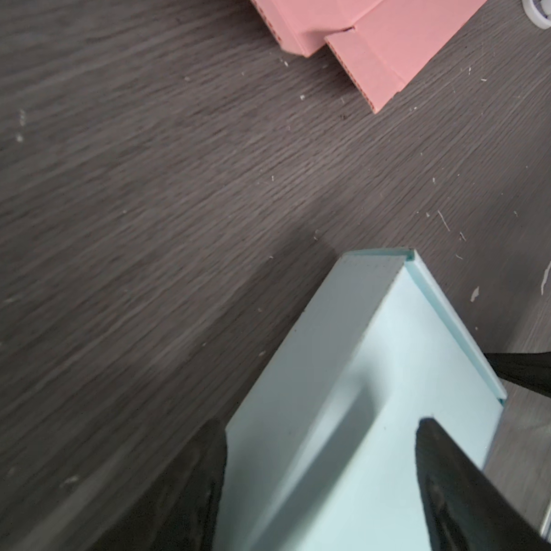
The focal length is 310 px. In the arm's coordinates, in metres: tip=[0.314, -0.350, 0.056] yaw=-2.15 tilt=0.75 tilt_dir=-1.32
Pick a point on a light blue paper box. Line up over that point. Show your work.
Light blue paper box: pixel (379, 360)
Spot straight below the gripper: (316, 440)
Error right in the picture: about 0.025 m
Error up in the picture: about 0.020 m
Picture right, in the arm's axes = (cos(yaw), sin(yaw)) = (cos(-2.15), sin(-2.15)) = (-0.547, -0.837)
Picture up, in the arm's axes = (-sin(yaw), cos(yaw)) = (0.837, -0.547)
Move = error right * picture right + error up * picture up = 0.025 * (-0.547, -0.837) + 0.020 * (0.837, -0.547) = (0.003, -0.032) m
New position = tip + move = (0.314, -0.350) + (0.003, -0.032) = (0.317, -0.382) m
Distance to move = sqrt(0.003^2 + (-0.032)^2) = 0.032 m
Already lined up (within 0.02 m)? 0.032 >= 0.02, so no
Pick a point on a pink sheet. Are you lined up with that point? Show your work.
Pink sheet: pixel (385, 37)
Spot straight below the gripper: (316, 440)
Error right in the picture: about 0.062 m
Error up in the picture: about 0.166 m
Picture right, in the arm's axes = (cos(yaw), sin(yaw)) = (cos(-2.15), sin(-2.15)) = (-0.547, -0.837)
Picture up, in the arm's axes = (-sin(yaw), cos(yaw)) = (0.837, -0.547)
Move = error right * picture right + error up * picture up = 0.062 * (-0.547, -0.837) + 0.166 * (0.837, -0.547) = (0.105, -0.143) m
New position = tip + move = (0.314, -0.350) + (0.105, -0.143) = (0.419, -0.493) m
Distance to move = sqrt(0.105^2 + (-0.143)^2) = 0.177 m
Lined up (within 0.02 m)? 0.177 >= 0.02, so no
